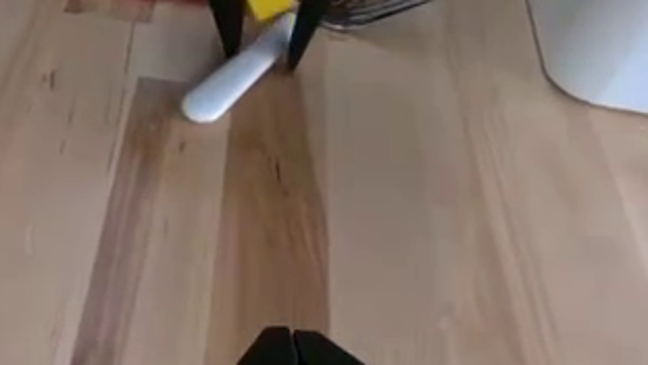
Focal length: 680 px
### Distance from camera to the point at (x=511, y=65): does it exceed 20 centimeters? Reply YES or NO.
YES.

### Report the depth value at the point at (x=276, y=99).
31.7 centimeters.

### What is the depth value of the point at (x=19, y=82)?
29.0 centimeters.

